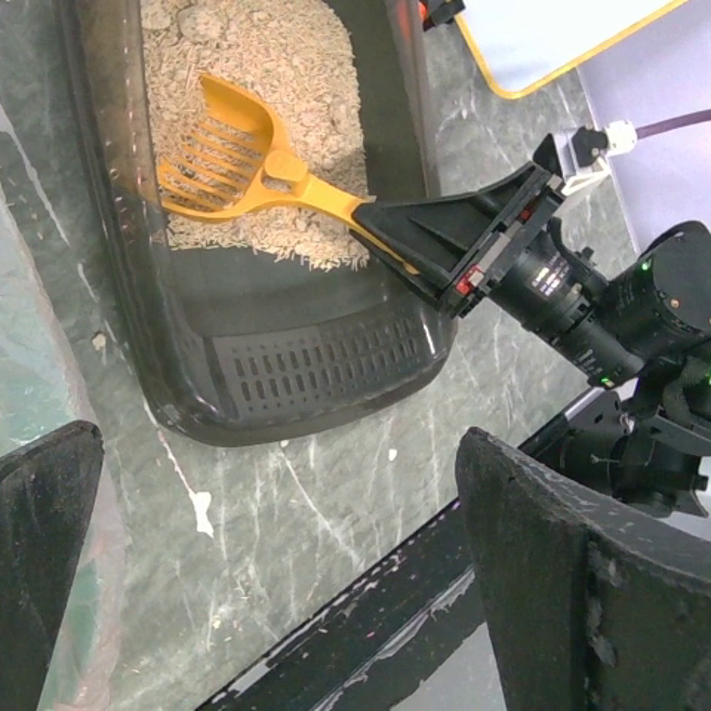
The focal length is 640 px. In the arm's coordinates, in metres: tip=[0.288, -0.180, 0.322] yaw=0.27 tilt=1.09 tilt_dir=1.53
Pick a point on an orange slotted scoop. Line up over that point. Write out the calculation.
Orange slotted scoop: pixel (239, 156)
Going straight down, the gripper lands at: (46, 431)
Offset right in the picture ≈ 0.115 m
Offset up in the picture ≈ 0.202 m
Picture right, in the arm's axes = (cos(yaw), sin(yaw)) = (cos(0.27), sin(0.27)) = (0.964, 0.267)
Picture up, in the arm's axes = (-sin(yaw), cos(yaw)) = (-0.267, 0.964)
Move = offset right × picture right + offset up × picture up = 0.115 × (0.964, 0.267) + 0.202 × (-0.267, 0.964) = (0.057, 0.225) m
Target = tip + move = (0.288, -0.180) + (0.057, 0.225) = (0.345, 0.045) m
Distance to move = √(0.057² + 0.225²) = 0.232 m
Lined up to begin with (within 0.02 m)? 0.232 ≥ 0.02, so no
